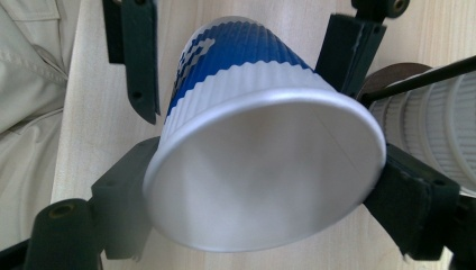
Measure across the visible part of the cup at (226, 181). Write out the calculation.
Real size ≈ 6.6 cm
Endpoints: (178, 242), (313, 73)
Apparent size = √((313 - 178)² + (242 - 73)²) = 216 px
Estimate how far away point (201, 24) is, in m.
0.18
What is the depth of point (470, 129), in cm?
10.8
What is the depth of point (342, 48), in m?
0.10
